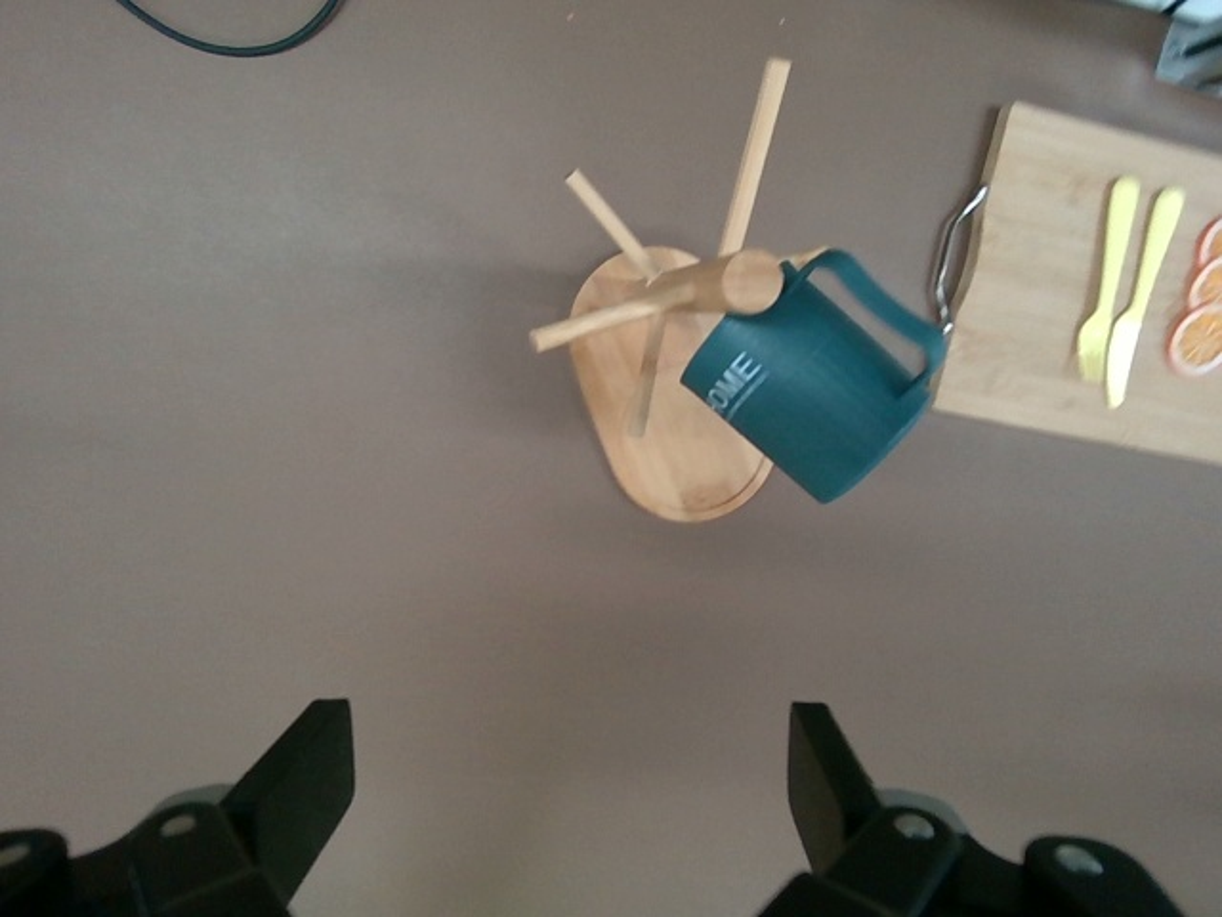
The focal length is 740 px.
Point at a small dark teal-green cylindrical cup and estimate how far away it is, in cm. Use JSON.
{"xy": [795, 373], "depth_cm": 33.3}
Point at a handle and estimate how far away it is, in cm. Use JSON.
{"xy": [837, 262], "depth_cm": 33.0}
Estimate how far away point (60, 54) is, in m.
0.485
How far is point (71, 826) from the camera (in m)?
0.591
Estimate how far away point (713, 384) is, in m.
0.349
